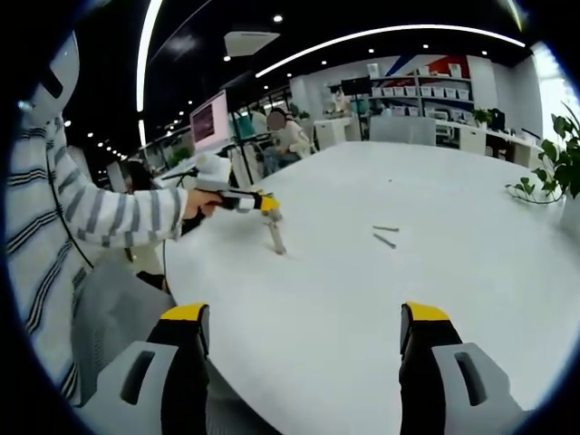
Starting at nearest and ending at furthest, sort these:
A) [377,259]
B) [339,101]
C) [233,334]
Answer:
[233,334] < [377,259] < [339,101]

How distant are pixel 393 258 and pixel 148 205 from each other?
0.418 metres

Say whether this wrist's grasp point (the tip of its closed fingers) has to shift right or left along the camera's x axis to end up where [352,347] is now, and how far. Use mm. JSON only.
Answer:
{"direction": "right", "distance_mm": 54}

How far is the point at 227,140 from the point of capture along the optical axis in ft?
2.301

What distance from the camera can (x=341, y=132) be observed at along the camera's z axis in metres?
3.341

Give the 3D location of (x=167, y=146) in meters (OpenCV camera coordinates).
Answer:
(-3.739, -2.136, 4.194)

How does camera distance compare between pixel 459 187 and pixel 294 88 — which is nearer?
pixel 459 187

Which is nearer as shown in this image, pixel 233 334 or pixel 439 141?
pixel 233 334

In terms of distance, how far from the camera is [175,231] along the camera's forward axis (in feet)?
1.002

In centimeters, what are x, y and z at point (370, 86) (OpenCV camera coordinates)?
(136.7, -261.4, 286.0)

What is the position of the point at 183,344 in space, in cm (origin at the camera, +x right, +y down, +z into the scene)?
(-5.2, 5.5, 6.1)

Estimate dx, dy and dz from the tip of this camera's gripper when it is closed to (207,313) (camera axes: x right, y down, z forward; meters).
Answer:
(-0.059, -0.007, -0.029)

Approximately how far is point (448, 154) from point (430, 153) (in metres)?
0.096

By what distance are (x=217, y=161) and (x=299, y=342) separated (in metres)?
0.329

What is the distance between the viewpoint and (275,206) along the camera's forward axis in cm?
41.8

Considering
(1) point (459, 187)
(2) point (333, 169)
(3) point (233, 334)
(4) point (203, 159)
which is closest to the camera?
(3) point (233, 334)

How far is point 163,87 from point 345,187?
16.071 ft

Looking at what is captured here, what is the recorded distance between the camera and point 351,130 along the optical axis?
353.7 cm

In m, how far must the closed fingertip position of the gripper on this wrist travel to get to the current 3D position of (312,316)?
0.114

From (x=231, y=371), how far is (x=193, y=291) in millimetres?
179

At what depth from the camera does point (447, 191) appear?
39.6 cm

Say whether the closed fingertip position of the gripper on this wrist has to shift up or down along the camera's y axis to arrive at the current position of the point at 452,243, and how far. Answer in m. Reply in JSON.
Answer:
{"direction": "up", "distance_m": 0.024}

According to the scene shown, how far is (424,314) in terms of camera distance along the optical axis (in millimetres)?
81

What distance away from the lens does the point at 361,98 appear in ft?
13.618

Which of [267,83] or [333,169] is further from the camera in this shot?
[267,83]

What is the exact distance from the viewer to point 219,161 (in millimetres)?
337

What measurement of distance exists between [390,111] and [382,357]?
481.9cm
